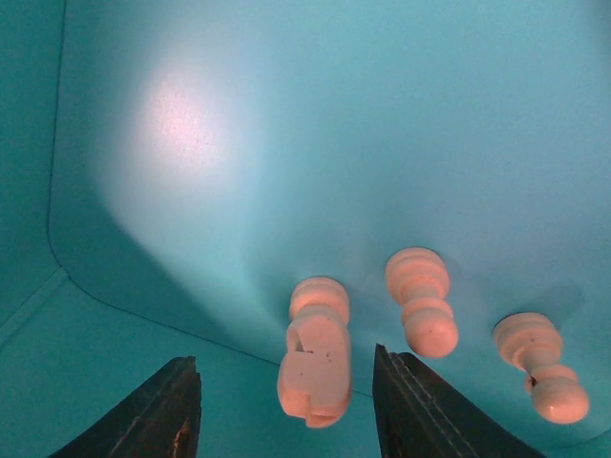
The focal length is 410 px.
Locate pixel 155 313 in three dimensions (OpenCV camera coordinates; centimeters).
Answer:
(-4.7, 2.6, 12.4)

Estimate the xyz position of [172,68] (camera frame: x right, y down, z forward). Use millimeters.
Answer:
(-29, -35, 89)

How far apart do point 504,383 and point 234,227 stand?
9.6cm

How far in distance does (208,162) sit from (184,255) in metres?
0.029

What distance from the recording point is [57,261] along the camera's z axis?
0.119 meters

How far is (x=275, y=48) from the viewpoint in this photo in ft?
0.282

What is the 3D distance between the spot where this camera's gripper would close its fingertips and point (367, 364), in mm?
41

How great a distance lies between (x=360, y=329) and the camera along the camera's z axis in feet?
0.400

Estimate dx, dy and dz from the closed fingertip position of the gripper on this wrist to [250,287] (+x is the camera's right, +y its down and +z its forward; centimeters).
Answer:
(-1.3, -1.8, 2.2)

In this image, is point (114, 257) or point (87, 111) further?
point (114, 257)

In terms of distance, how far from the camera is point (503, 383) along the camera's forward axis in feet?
0.421

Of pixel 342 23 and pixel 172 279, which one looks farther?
pixel 172 279

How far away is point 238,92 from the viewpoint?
0.091m

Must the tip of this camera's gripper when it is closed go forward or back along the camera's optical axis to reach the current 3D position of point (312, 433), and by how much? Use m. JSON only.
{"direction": "forward", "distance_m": 0.026}

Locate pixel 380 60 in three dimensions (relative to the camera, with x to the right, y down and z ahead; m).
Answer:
(0.015, -0.035, 0.086)

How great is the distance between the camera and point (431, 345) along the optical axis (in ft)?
0.291

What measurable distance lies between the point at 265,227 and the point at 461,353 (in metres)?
0.070

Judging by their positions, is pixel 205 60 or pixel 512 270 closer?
pixel 205 60

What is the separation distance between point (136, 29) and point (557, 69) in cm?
8.8

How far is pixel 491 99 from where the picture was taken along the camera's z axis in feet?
0.291

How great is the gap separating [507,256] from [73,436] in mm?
117

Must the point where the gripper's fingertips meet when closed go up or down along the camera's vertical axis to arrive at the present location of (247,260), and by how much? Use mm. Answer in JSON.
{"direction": "up", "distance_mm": 26}

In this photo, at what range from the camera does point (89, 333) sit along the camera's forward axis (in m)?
0.115

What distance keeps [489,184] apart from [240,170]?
0.194ft

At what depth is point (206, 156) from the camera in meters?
0.099
